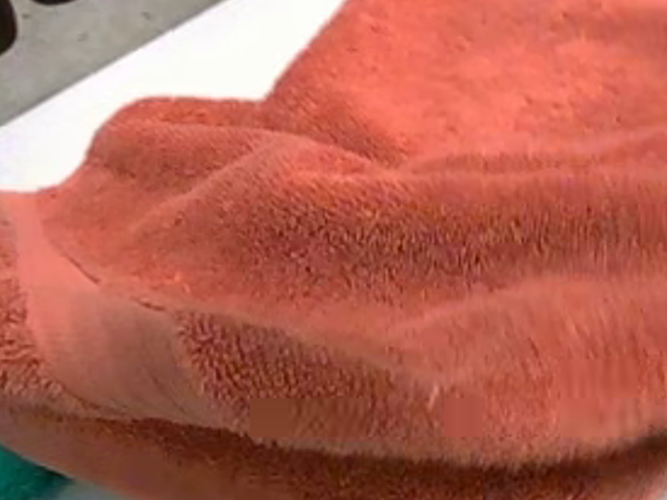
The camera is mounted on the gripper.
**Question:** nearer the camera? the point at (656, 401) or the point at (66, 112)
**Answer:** point at (656, 401)

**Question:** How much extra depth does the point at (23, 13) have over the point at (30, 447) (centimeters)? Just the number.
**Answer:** 34.9

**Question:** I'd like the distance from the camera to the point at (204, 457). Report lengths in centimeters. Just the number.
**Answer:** 22.2

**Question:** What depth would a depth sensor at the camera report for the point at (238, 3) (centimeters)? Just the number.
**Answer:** 62.6

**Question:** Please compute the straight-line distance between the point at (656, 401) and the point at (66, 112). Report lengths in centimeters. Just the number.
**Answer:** 45.8

